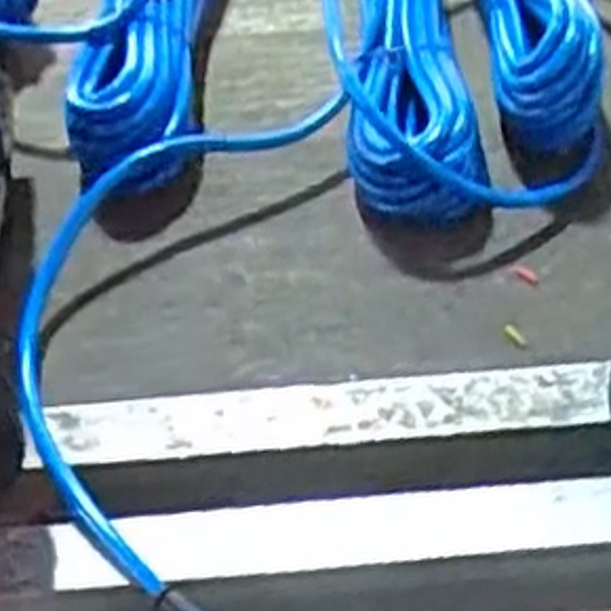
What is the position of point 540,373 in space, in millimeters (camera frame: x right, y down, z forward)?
(107, 31, 600)

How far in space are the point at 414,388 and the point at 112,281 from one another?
0.171 m

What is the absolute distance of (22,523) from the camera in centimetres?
58.5

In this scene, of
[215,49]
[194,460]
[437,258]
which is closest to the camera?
[194,460]

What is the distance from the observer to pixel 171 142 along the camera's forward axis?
2.289 feet

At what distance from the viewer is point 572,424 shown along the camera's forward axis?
582mm

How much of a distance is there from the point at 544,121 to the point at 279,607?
0.935 ft

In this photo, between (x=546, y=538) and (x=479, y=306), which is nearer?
(x=546, y=538)

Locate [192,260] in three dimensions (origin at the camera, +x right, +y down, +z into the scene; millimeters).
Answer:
(-56, -22, 685)

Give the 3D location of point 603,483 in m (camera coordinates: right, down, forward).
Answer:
(0.128, 0.076, 0.557)

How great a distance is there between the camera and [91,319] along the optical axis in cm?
66.7

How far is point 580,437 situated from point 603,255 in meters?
0.115

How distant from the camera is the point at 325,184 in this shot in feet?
2.315

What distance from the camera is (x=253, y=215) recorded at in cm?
69.8

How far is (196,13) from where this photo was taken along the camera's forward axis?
2.556ft

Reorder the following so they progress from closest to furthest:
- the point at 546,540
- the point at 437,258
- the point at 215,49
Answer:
the point at 546,540, the point at 437,258, the point at 215,49

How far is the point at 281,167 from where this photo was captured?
0.707 m

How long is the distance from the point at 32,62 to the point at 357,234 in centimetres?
20.2

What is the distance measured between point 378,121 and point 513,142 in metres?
0.077

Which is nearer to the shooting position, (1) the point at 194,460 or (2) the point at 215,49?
(1) the point at 194,460

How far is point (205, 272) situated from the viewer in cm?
68.0

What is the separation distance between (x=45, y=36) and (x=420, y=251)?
230 millimetres

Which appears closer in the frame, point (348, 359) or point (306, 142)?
point (348, 359)
